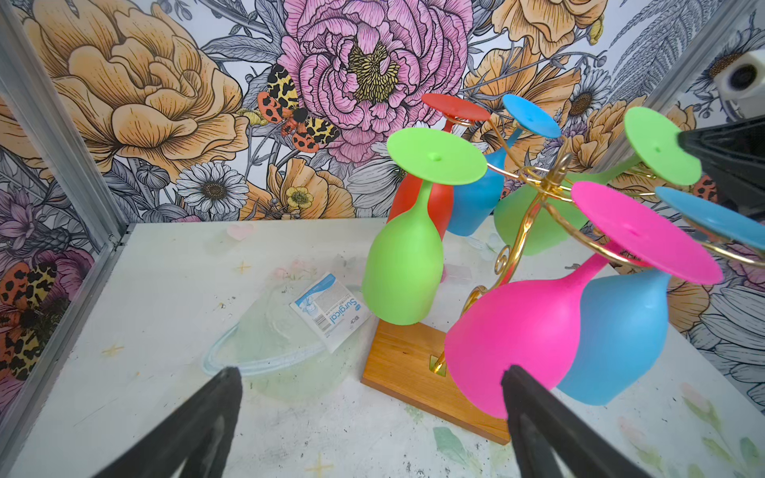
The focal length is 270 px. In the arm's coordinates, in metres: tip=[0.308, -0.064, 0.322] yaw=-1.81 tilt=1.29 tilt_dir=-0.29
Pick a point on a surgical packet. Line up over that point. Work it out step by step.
Surgical packet: at (328, 310)
Where the gripper would land: below the image
Error right in the image ≈ -0.021 m
Error up in the image ≈ 0.219 m
Image right, in the arm's axes = (cos(yaw), sin(yaw)) = (cos(-1.81), sin(-1.81)) = (-0.237, -0.972)
Image up, in the arm's axes = (-sin(yaw), cos(yaw)) = (0.972, -0.237)
Move = error right · image right + error up · image up = -0.021 · (-0.237, -0.972) + 0.219 · (0.972, -0.237) = (0.218, -0.031) m
Target = tip + move = (0.308, -0.064) + (0.218, -0.031) = (0.526, -0.095) m
Length of the move = √(0.218² + (-0.031)²) = 0.220 m
Lined up already (within 0.02 m)? 0.220 ≥ 0.02, so no
